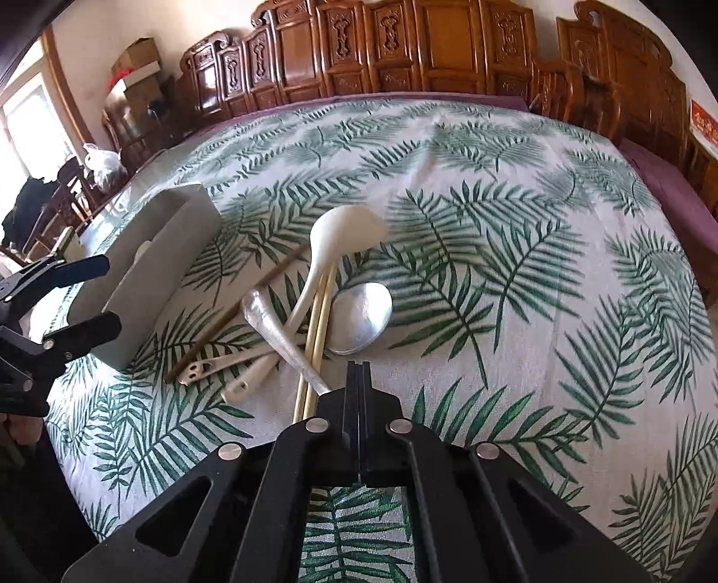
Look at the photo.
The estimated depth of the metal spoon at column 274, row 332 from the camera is 167 mm.
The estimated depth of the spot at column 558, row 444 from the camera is 105 mm.
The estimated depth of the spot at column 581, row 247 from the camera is 173 mm.
